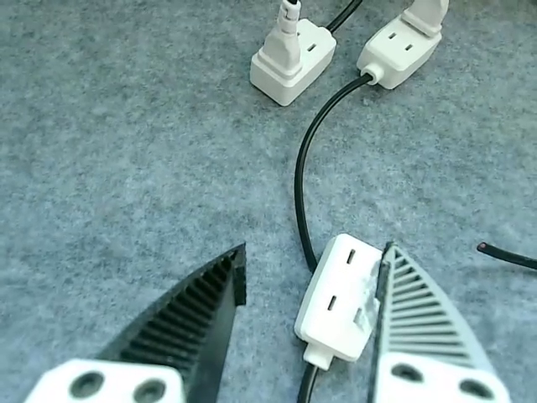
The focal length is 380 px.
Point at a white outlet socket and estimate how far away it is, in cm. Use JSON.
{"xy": [337, 297], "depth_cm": 16.1}
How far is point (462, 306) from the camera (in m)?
0.184
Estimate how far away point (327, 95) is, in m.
0.230
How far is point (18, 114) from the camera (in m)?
0.206
